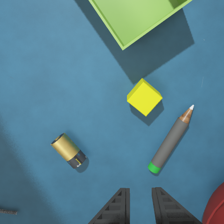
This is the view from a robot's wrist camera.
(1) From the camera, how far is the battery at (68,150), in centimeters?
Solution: Looks like 34 centimeters.
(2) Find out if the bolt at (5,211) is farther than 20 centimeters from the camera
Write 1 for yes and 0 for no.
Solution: 1
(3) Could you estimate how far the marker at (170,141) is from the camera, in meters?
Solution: 0.33 meters from the camera.
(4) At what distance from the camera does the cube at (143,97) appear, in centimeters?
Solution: The cube at (143,97) sits about 30 centimeters away.
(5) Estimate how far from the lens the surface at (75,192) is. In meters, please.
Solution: I'd say 0.39 meters.
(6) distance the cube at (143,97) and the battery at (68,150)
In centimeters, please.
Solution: Straight line: 13 centimeters.
